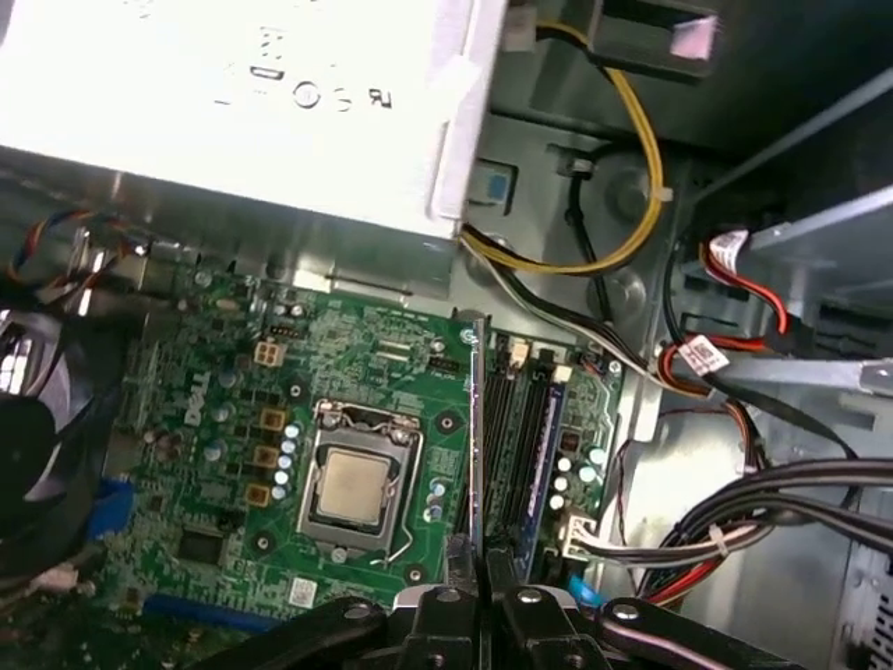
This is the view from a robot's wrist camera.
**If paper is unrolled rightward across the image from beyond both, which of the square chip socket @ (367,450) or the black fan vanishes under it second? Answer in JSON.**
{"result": "the square chip socket"}

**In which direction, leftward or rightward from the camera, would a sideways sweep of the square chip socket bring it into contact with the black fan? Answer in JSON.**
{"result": "leftward"}

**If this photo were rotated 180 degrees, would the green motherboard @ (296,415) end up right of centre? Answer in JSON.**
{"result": "yes"}

